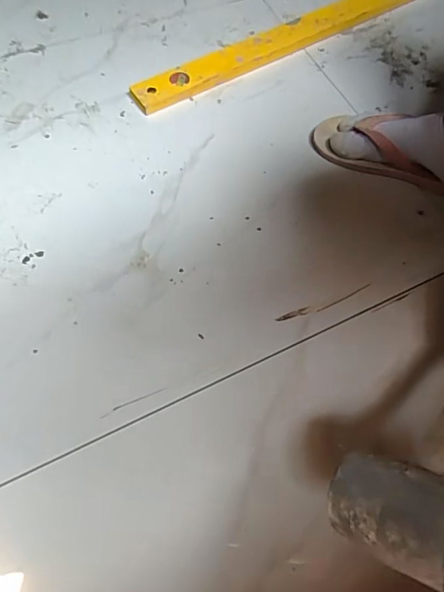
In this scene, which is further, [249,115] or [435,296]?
[249,115]

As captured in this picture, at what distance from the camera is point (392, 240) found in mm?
566

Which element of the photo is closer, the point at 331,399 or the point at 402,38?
the point at 331,399

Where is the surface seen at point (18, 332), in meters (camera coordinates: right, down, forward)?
(-0.215, 0.037, 0.523)

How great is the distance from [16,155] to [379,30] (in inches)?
24.53

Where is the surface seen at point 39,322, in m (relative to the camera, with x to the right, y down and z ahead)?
(-0.195, 0.027, 0.527)

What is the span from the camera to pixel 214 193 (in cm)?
59.6

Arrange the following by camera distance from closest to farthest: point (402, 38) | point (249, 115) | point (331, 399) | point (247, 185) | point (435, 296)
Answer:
point (331, 399)
point (435, 296)
point (247, 185)
point (249, 115)
point (402, 38)

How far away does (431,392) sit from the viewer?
19.06 inches

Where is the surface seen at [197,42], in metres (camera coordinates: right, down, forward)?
(-0.039, -0.425, 0.747)

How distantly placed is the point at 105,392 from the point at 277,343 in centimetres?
18.5

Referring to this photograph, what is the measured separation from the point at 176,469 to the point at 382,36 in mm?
745

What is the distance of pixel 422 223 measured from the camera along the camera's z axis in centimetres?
57.7

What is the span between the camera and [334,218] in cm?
58.3

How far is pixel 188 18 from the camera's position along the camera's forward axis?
2.523 feet

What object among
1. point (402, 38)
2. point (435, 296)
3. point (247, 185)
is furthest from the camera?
point (402, 38)

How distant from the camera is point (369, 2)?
0.755 m

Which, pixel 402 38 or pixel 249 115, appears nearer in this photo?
pixel 249 115

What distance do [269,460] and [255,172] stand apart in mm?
362

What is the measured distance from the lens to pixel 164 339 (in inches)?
20.34

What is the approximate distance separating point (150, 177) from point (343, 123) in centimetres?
27.8

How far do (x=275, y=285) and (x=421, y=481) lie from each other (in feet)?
0.950

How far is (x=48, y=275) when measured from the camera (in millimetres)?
554
